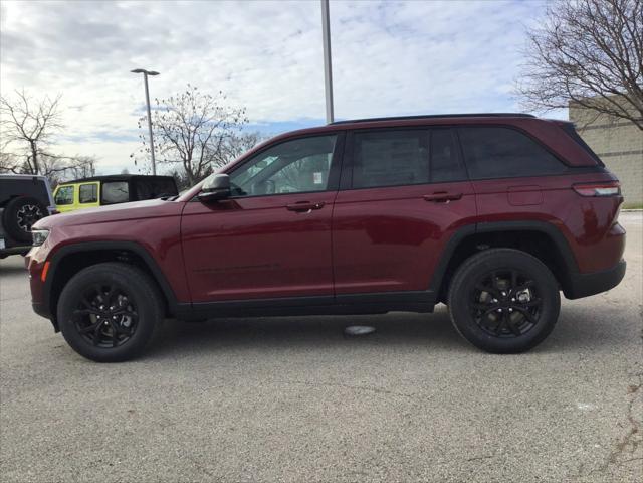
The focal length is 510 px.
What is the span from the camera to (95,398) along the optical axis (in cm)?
345

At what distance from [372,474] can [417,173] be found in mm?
2312

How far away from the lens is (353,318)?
17.1 ft

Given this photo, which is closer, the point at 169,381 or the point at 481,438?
the point at 481,438

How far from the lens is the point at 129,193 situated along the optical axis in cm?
1266

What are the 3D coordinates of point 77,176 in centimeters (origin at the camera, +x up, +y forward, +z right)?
(460, 3628, -1728)

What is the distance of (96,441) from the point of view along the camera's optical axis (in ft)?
9.41

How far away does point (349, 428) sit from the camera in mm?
2887

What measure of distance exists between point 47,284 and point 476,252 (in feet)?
11.4

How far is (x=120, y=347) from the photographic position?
13.5 feet

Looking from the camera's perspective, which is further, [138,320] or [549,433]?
[138,320]

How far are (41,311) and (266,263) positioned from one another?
192 cm

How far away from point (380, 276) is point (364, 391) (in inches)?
38.1

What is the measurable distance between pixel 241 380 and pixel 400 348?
4.44 ft

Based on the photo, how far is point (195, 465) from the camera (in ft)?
8.46

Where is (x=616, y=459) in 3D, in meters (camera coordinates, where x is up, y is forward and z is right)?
(-1.05, 2.47, 1.43)

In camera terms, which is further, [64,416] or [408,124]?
[408,124]

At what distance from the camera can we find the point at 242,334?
483 cm

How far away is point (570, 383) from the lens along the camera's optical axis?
11.1ft

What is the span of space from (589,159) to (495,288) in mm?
1222

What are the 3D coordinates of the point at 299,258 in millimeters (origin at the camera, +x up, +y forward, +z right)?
(-129, 3967, -168)

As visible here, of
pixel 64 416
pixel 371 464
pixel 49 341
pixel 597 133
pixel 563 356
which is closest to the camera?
pixel 371 464

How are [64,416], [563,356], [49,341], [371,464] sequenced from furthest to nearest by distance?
1. [49,341]
2. [563,356]
3. [64,416]
4. [371,464]
